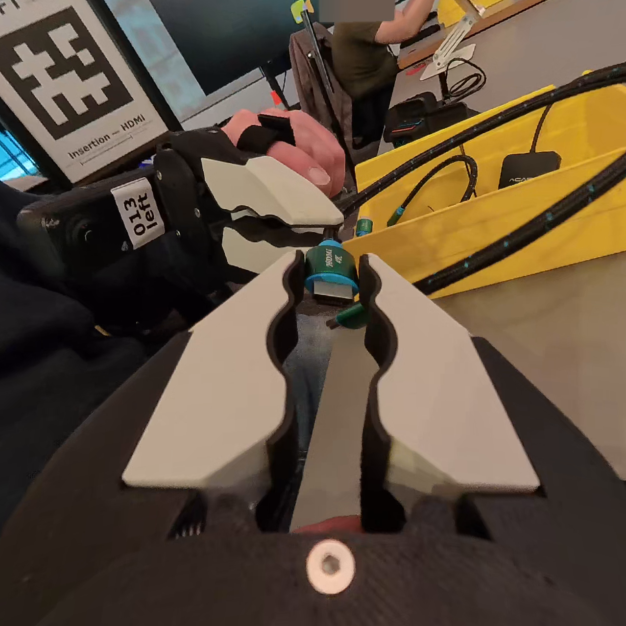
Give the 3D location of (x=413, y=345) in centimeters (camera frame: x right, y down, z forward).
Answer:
(2.4, 0.7, 9.1)

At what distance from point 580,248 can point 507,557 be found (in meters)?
0.367

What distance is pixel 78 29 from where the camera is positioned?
0.646 meters

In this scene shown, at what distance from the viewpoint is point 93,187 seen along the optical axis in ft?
0.753

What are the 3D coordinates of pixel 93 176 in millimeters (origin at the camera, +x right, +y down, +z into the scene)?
(-395, -254, 730)

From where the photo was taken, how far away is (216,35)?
10.787ft

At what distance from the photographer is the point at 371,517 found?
0.881 feet

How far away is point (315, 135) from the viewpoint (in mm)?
247

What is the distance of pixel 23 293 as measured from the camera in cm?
34.5

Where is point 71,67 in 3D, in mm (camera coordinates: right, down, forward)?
(-397, -412, 660)

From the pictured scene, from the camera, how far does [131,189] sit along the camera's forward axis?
0.810ft

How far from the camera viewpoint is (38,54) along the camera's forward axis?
636 millimetres

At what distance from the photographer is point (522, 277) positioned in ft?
1.219

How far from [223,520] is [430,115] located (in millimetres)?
743
